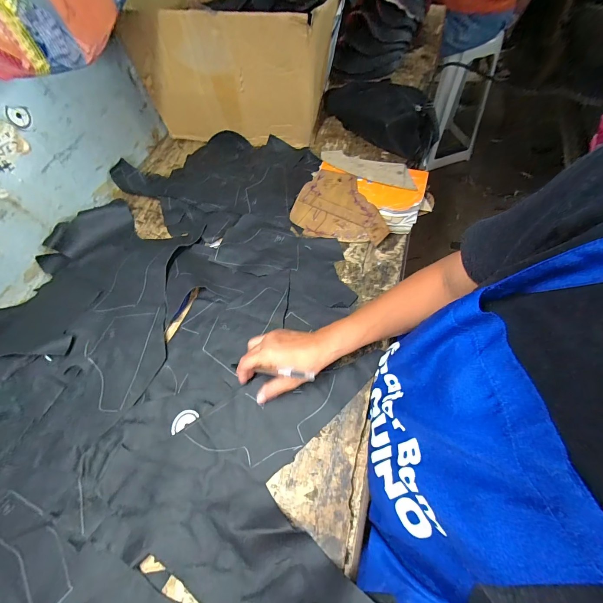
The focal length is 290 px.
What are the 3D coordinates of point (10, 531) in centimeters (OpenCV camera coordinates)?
(-33.5, 26.4, 33.7)

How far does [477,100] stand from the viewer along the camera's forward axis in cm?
204.1

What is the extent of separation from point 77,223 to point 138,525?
52.3cm

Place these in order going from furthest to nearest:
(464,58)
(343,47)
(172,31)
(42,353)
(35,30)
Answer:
(464,58), (343,47), (172,31), (42,353), (35,30)

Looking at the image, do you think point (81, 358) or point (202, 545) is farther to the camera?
point (81, 358)

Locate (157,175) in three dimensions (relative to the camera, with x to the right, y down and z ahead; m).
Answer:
(-0.324, -0.285, 0.659)

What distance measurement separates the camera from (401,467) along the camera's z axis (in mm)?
287

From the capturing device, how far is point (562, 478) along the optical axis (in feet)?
0.526

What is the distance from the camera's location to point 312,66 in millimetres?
537

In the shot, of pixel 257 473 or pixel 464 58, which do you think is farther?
pixel 464 58

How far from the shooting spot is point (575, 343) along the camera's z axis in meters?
0.184

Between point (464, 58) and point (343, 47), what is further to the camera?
point (464, 58)

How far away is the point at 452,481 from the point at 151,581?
0.341 metres

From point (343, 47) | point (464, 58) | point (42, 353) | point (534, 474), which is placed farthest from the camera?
point (464, 58)

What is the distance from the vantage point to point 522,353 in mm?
215

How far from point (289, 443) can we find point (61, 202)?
0.593 meters

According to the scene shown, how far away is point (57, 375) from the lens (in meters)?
0.433

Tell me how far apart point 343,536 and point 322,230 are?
45.6cm

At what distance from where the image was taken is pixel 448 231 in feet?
4.934

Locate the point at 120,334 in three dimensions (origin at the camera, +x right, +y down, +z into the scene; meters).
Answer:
(-0.284, 0.051, 0.459)

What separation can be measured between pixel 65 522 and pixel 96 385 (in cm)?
16.1

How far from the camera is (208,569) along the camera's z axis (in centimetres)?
31.8

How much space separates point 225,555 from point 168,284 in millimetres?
377
